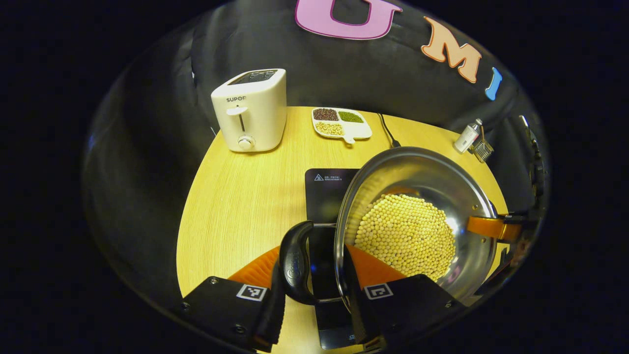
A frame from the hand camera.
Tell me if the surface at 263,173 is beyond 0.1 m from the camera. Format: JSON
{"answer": true}

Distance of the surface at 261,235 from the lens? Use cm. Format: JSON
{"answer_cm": 21.7}

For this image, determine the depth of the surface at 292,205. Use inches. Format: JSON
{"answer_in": 10.0}

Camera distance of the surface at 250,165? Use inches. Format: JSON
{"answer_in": 11.6}

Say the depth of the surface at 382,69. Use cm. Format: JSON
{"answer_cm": 31.6}

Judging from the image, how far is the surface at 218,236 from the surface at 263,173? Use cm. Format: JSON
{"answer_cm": 15.5}

